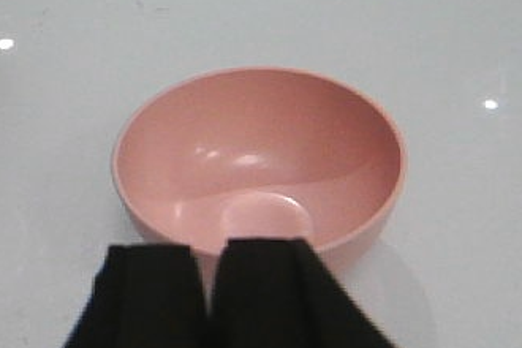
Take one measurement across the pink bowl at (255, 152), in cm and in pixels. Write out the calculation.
True span ~ 13.0 cm
Edge pixels: (114, 152), (401, 177)
Span in the image = sqrt((401 - 114)**2 + (177 - 152)**2) = 288 px
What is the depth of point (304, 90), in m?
0.407
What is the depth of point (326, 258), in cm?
30.8
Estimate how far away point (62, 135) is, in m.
0.469
